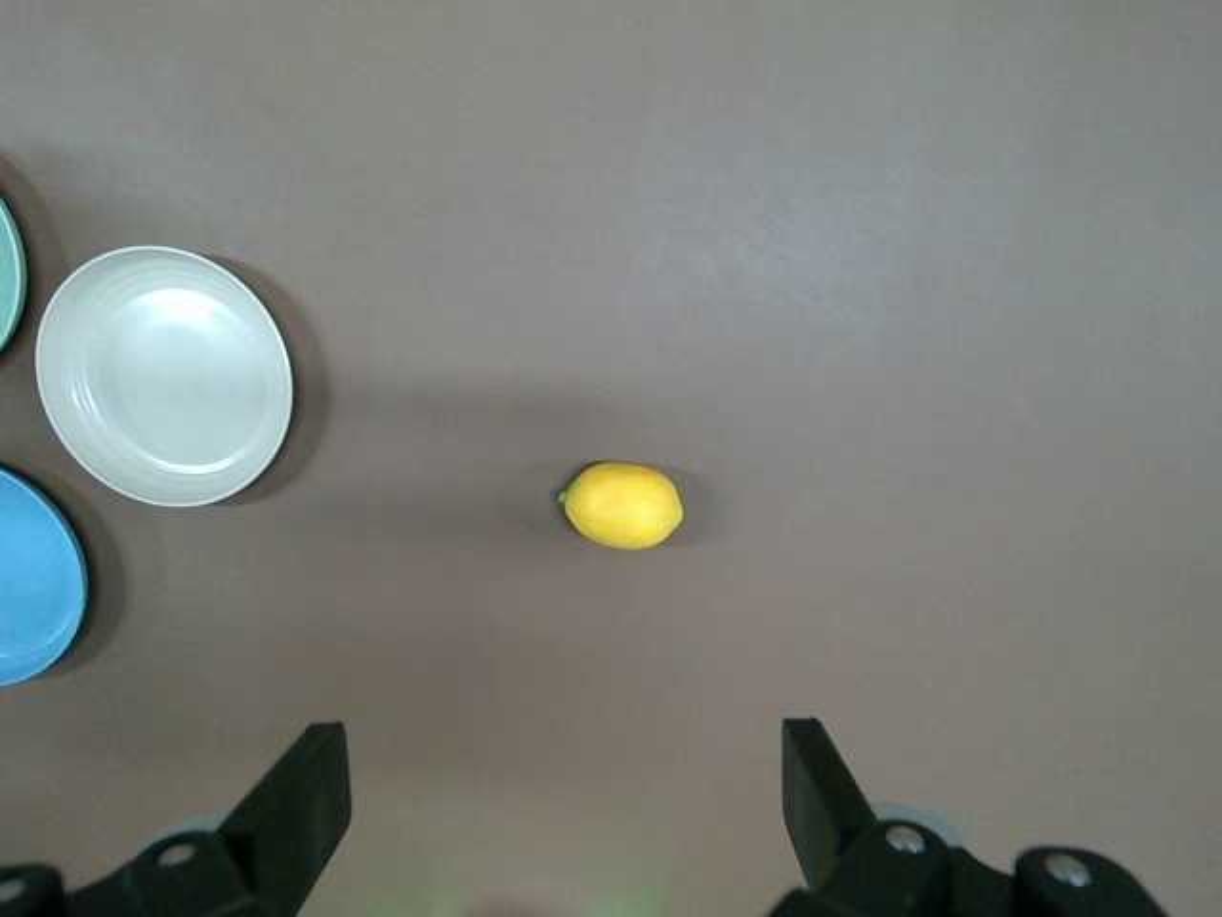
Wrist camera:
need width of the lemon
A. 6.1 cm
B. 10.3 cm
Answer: A
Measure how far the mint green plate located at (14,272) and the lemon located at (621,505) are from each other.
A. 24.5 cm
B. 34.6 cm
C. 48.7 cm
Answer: C
